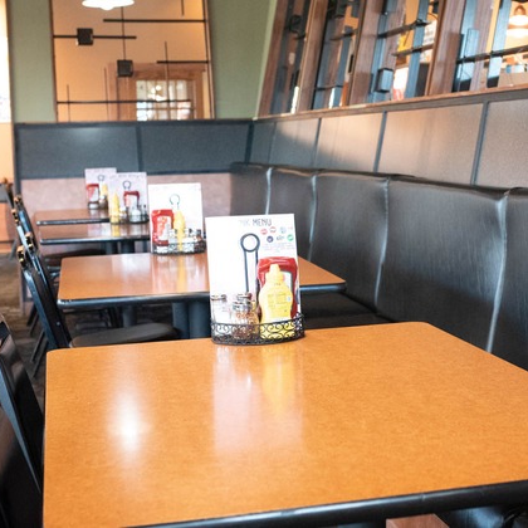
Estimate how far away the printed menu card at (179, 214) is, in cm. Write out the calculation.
Edges: (176, 183), (176, 254)
True size ≈ 29.7 cm
Size in pixels = 254 - 183 = 71 px
Focal length ≈ 900 px
Distance = focal length · true size / size in pixels = 900 · 29.7 / 71 = 376.5 cm
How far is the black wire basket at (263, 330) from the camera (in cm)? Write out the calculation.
Edges: (211, 335), (304, 329)
True size ≈ 21.1 cm
Size in pixels = √((304 - 211)² + (335 - 329)²) = 93 px
Distance = focal length · true size / size in pixels = 900 · 21.1 / 93 = 204.2 cm
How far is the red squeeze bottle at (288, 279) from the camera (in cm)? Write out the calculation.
Edges: (287, 256), (289, 318)
True size ≈ 14.5 cm
Size in pixels = √((289 - 287)² + (318 - 256)²) = 62 px
Distance = focal length · true size / size in pixels = 900 · 14.5 / 62 = 210.5 cm
